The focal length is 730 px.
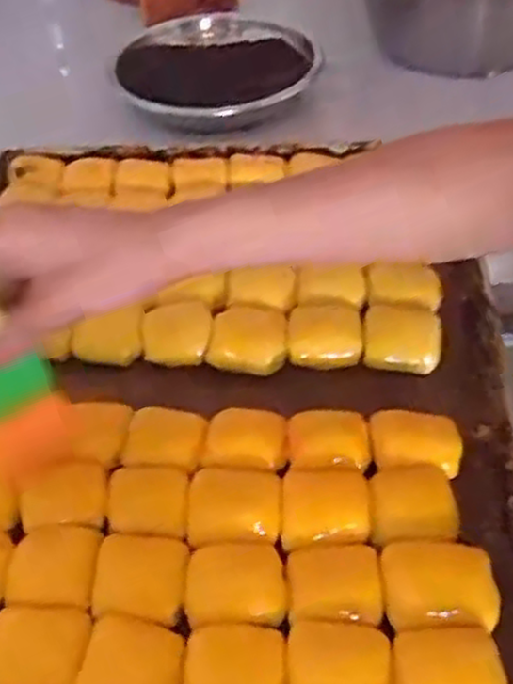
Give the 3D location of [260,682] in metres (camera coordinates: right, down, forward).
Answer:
(0.002, 0.164, 0.337)

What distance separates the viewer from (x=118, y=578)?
0.375m

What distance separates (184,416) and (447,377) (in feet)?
0.585

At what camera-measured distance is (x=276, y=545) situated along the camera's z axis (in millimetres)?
394

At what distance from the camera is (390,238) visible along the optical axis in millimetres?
440

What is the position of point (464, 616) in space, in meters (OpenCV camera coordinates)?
(0.103, 0.136, 0.354)

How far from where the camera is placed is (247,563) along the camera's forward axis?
38.5cm

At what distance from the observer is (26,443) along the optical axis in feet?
1.442

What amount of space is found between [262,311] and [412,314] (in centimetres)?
10.3

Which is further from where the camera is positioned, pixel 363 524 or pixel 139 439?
pixel 139 439

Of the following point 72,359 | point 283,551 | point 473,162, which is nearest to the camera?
point 283,551

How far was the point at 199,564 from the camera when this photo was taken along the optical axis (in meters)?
0.384

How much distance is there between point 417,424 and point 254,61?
556mm

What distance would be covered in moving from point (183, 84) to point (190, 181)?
25.3 centimetres

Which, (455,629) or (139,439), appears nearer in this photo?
(455,629)

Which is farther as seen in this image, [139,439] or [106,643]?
[139,439]

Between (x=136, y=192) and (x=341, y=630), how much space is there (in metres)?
0.417

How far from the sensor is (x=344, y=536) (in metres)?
0.394

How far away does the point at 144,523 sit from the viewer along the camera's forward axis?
0.404 meters

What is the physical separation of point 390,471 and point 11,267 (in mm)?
236

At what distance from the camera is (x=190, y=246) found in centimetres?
39.2

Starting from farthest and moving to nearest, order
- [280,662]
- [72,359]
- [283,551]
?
[72,359] → [283,551] → [280,662]

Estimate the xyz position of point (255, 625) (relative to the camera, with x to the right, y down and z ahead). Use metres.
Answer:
(0.000, 0.144, 0.358)
